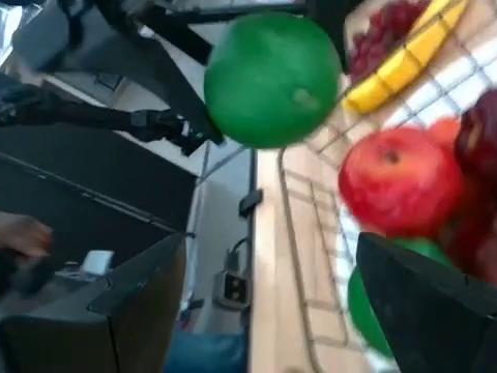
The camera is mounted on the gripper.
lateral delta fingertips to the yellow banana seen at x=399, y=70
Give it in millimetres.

It's 172 millimetres right.

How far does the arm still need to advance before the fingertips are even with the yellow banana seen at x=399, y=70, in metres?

Roughly 0.307 metres.

